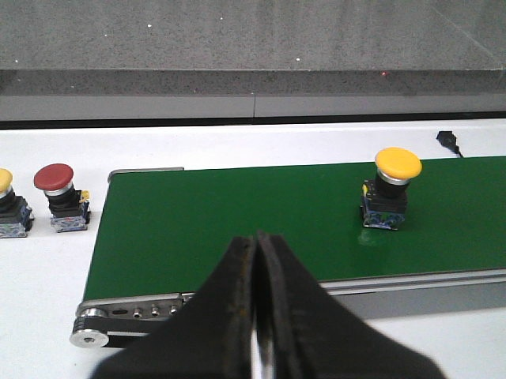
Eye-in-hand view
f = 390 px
Question: Which side of the yellow button at (396, 162), right or left as the camera sees it, would you poke so that it slides farther from the red button at (53, 177)?
Answer: Left

Question: From the camera's perspective, is 'to the right of the red button at (53, 177)' a wrong description of where the yellow button at (396, 162) is?
Answer: No

